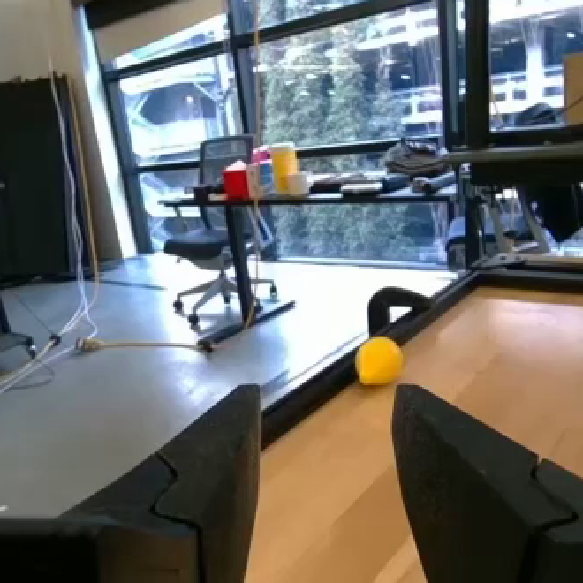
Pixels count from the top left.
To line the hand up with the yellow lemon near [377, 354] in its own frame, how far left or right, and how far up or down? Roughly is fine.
8 cm to the right, 16 cm down.
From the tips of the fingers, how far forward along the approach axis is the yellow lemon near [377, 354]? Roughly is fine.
38 cm.
